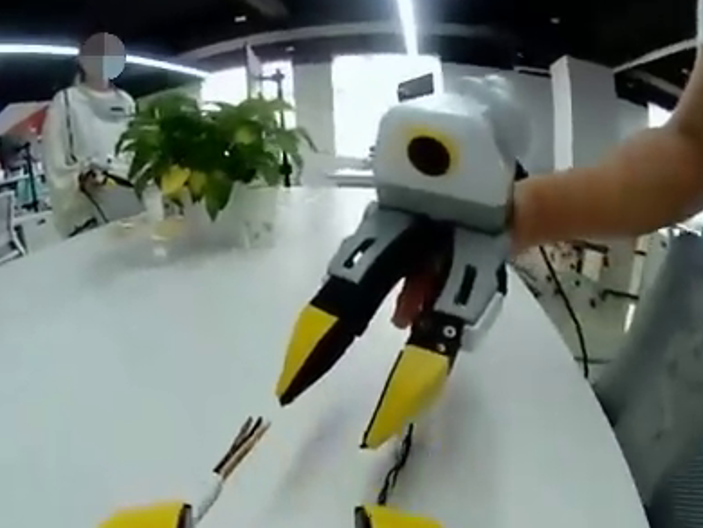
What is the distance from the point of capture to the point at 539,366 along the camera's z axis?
0.32 m

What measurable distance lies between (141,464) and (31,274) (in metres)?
0.68

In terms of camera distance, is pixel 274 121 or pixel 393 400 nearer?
pixel 393 400

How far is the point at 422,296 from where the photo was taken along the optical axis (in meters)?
0.23

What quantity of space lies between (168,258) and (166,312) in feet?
0.89

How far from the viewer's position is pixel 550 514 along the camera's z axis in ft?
0.53

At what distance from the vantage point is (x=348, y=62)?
497.5 cm

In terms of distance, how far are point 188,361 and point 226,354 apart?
1.38 inches

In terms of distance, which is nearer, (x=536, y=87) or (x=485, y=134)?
(x=485, y=134)

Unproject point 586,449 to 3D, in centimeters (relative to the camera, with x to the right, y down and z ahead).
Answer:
(17.8, 11.9, 21.3)

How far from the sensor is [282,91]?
2.15 metres

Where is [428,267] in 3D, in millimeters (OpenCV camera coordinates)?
(47, 1, 229)

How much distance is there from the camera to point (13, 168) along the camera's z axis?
2737mm

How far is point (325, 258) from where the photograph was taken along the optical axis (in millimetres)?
627

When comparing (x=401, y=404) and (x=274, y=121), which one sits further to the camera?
(x=274, y=121)

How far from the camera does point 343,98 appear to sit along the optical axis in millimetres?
5111

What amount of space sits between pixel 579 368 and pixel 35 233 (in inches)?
133.00

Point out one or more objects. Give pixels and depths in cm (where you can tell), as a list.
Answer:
- potted plant (211, 145): 62.2 cm
- thin dark wire (399, 456)
